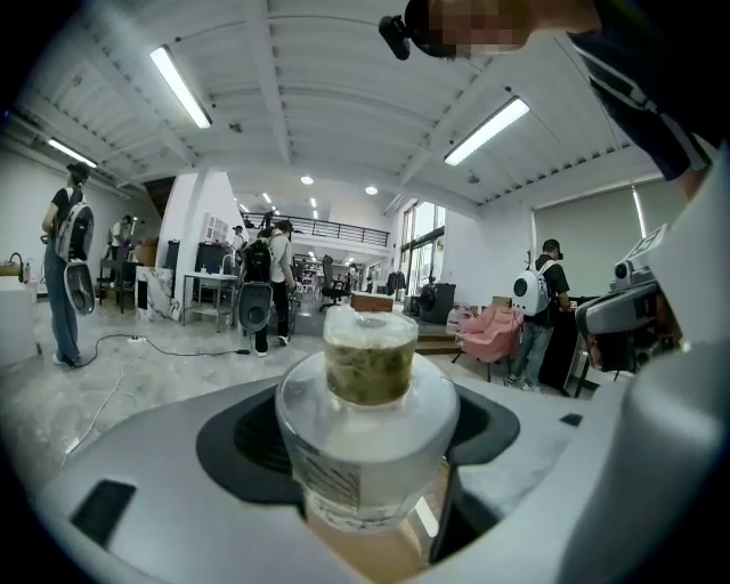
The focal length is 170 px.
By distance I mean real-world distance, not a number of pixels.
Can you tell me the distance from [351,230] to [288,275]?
4301 mm

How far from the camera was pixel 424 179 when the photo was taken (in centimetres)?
275.2

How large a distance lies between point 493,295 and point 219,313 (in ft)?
15.322

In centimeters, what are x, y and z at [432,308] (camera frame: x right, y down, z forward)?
(153.8, 38.1, 368.0)

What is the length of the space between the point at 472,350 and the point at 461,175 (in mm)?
2793

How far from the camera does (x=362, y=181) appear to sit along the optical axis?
2.692 m

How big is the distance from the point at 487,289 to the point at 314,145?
4050mm

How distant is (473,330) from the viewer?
213.7 centimetres

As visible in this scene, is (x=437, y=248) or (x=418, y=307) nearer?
(x=418, y=307)

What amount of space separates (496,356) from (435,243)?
174.19 inches

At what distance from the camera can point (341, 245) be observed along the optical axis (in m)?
5.503

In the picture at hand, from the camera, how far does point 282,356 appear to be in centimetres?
175.6

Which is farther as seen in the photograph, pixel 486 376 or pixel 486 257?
pixel 486 257

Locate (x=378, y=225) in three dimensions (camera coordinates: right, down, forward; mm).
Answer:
(486, -2262, 5644)

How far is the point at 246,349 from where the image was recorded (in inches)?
64.72

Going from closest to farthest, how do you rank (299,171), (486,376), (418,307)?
(486,376) < (299,171) < (418,307)

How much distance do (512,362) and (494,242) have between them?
2374 millimetres

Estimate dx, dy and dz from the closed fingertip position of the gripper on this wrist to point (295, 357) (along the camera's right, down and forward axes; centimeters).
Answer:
(-76.8, 69.0, 168.4)

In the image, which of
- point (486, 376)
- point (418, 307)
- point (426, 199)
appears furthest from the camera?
point (418, 307)

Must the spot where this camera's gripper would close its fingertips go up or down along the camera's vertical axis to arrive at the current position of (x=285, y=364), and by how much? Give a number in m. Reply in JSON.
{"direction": "down", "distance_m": 0.693}

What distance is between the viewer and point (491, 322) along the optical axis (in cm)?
213.0

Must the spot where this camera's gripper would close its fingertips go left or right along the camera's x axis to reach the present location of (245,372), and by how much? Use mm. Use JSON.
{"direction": "left", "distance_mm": 1063}

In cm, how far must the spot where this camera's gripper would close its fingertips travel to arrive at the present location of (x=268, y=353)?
210.1

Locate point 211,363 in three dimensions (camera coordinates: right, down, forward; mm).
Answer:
(-1438, 681, 1246)

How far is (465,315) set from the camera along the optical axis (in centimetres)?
277.8

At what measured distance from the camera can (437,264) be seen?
16.770 feet
